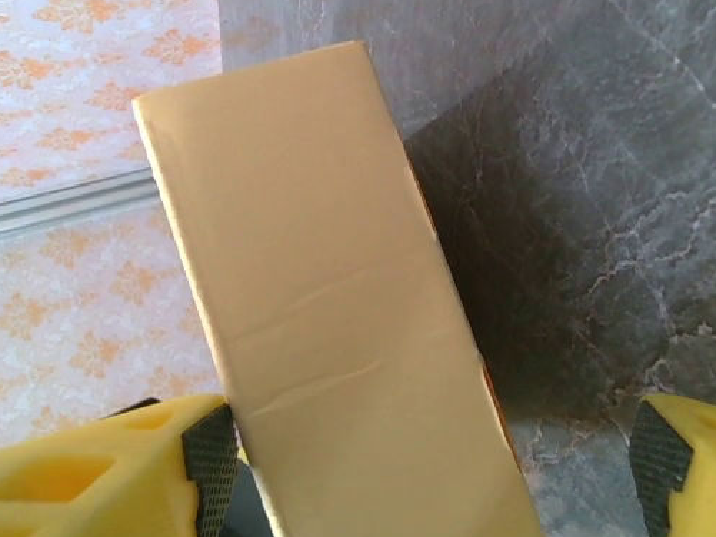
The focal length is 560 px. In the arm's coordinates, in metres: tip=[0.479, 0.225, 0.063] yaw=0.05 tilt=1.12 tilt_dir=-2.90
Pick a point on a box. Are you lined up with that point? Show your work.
Box: pixel (342, 340)
Going straight down, the gripper lands at: (433, 418)
Error right in the picture ≈ -0.013 m
Error up in the picture ≈ 0.012 m
Picture right, in the arm's axes = (cos(yaw), sin(yaw)) = (cos(0.05), sin(0.05)) = (0.999, 0.050)
Picture up, in the arm's axes = (-sin(yaw), cos(yaw)) = (-0.050, 0.999)
Move = error right × picture right + error up × picture up = -0.013 × (0.999, 0.050) + 0.012 × (-0.050, 0.999) = (-0.014, 0.011) m
Goal = tip + move = (0.479, 0.225) + (-0.014, 0.011) = (0.465, 0.236) m
Length of the move = √((-0.014)² + 0.011²) = 0.018 m
Lined up (within 0.02 m)? 0.018 < 0.02, so yes
